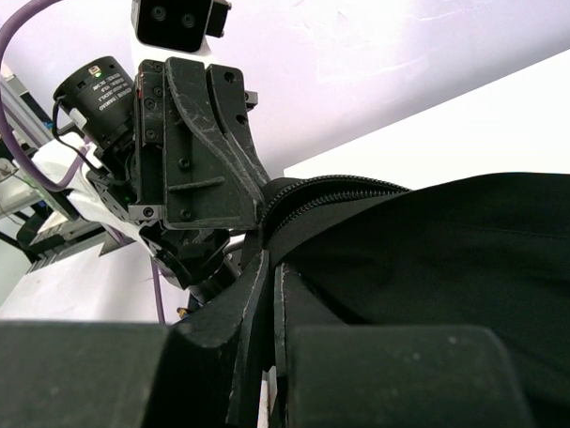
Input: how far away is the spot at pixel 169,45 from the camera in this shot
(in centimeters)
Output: The depth is 23.8 cm.
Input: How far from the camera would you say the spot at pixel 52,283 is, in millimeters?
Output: That's 758 mm.
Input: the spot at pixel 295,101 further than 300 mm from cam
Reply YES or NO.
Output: YES
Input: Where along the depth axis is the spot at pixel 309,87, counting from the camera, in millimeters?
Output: 659 mm, roughly.
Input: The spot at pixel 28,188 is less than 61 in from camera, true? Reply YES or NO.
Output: YES
